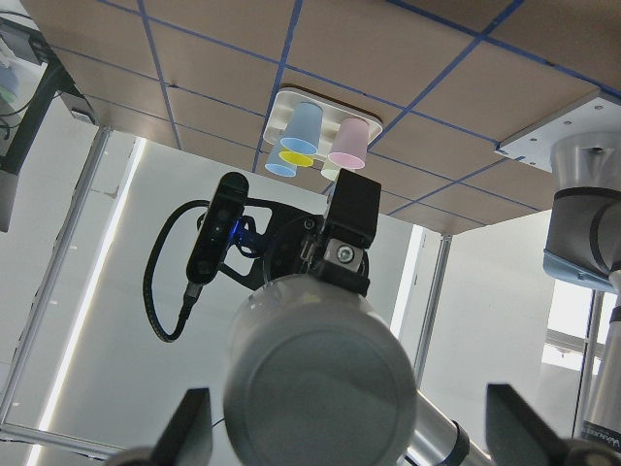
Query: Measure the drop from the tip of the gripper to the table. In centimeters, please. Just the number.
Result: 42.9
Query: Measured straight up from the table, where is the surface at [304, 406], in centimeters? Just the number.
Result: 43.2
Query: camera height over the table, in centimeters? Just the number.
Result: 40.8
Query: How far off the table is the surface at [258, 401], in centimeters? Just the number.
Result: 43.4
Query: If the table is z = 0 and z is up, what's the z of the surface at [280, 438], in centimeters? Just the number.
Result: 44.2
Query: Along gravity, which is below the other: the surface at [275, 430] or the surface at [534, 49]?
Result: surface at [534, 49]
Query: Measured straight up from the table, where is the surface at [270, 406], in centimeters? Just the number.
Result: 43.4
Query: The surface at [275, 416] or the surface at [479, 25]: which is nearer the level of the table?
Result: surface at [479, 25]
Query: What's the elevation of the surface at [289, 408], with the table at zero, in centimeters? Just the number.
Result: 43.4
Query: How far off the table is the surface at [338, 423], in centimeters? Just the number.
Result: 43.4
